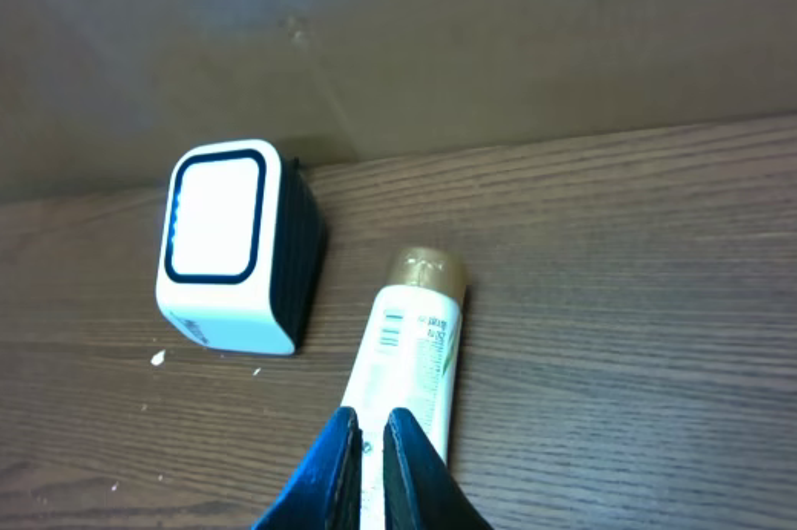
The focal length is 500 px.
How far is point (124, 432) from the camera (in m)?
0.35
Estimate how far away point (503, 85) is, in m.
0.31
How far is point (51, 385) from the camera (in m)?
0.40
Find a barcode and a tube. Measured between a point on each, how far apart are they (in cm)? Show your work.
Barcode: pixel (393, 314), depth: about 26.8 cm
Tube: pixel (402, 376), depth: about 25.3 cm
Gap in the image plane: about 3.0 cm
Depth gap = 26.8 - 25.3 = 1.5 cm
Straight-line distance = sqrt(gap in the image plane^2 + depth gap^2) = sqrt(3.0^2 + 1.5^2) = 3.4 cm
